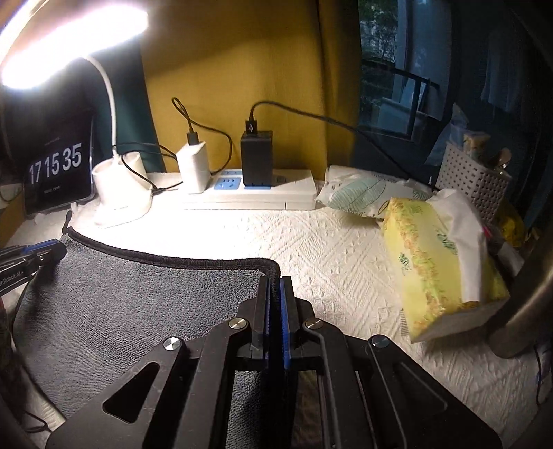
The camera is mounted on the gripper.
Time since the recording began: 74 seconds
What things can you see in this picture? There is a grey cloth, a lit lamp, a digital clock, a power strip with plugs, a yellow tissue box, a basket, a window and black gripper parts.
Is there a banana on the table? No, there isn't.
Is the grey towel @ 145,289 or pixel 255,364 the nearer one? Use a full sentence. From the camera's viewpoint, the closer of the grey towel @ 145,289 and pixel 255,364 is pixel 255,364.
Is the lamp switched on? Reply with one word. Yes
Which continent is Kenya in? Kenya is in Africa.
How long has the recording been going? 74 seconds
